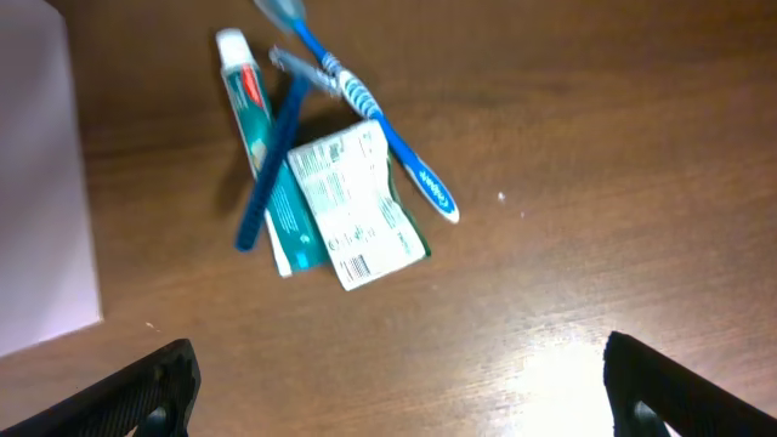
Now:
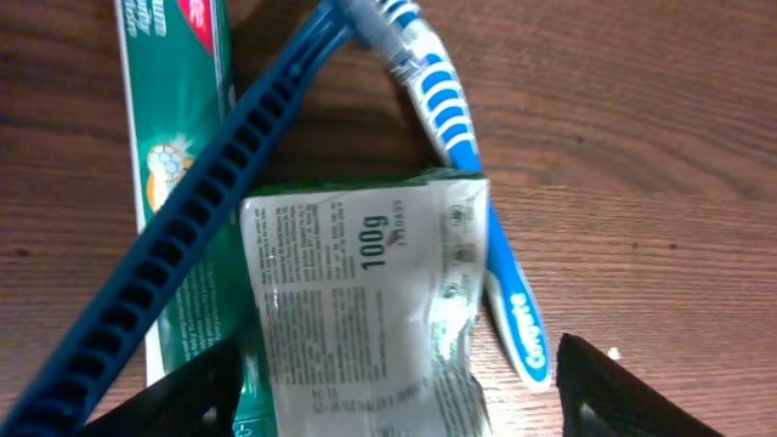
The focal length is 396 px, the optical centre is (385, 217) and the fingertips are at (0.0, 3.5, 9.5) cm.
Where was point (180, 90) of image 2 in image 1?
[256, 125]
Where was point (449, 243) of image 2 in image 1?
[364, 147]
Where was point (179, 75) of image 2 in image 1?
[255, 121]
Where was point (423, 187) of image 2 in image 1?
[348, 129]
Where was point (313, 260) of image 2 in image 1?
[316, 166]
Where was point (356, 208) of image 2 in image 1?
[326, 143]
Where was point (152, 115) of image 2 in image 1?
[250, 136]
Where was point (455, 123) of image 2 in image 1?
[367, 102]
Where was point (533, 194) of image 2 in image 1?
[426, 125]
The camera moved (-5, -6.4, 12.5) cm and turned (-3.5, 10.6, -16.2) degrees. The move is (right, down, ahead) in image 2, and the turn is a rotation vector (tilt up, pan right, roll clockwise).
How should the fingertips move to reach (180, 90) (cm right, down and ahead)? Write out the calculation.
Match in image 1: (256, 125)
Lens distortion: small
Without the rotation = (256, 125) rotated by (3.5, -10.6, 16.2) degrees = (205, 45)
Shift in y = 45 - 90 = -45 px
Pixels from centre = 45 - 217 = -172 px
Depth = (focal length · move down - pixels from centre · move ahead) / shift = (396 · (-6.4) - (-172) · 12.5) / (-45) = (-2534.4 - (-2150)) / (-45) = -384.4 / (-45) = 8.5 cm
Right of the camera = (x - centre x) · depth / focal length = (180 - 385) · 8.5 / 396 = -4.4 cm
Down from the camera = (y - centre y) · depth / focal length = (90 - 217) · 8.5 / 396 = -2.7 cm
Offset = (right, down, depth) - fingertips = (-4.4, -2.7, 8.5) - (0.0, 3.5, 9.5) = (-4.4, -6.2, -1.0) cm
If I closed now, would that point be between the fingertips? no
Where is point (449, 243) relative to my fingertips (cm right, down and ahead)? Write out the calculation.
Match in image 1: (364, 147)
Lens distortion: small
Without the rotation = (364, 147) rotated by (3.5, -10.6, 16.2) degrees = (314, 106)
Shift in y = 106 - 243 = -137 px
Pixels from centre = 106 - 217 = -111 px
Depth = (focal length · move down - pixels from centre · move ahead) / shift = (396 · (-6.4) - (-111) · 12.5) / (-137) = (-2534.4 - (-1387.5)) / (-137) = -1146.9 / (-137) = 8.4 cm
Right of the camera = (x - centre x) · depth / focal length = (449 - 385) · 8.4 / 396 = 1.4 cm
Down from the camera = (y - centre y) · depth / focal length = (243 - 217) · 8.4 / 396 = 0.6 cm
Offset = (right, down, depth) - fingertips = (1.4, 0.6, 8.4) - (0.0, 3.5, 9.5) = (1.4, -2.9, -1.1) cm
If I closed now, would that point be between the fingertips? no
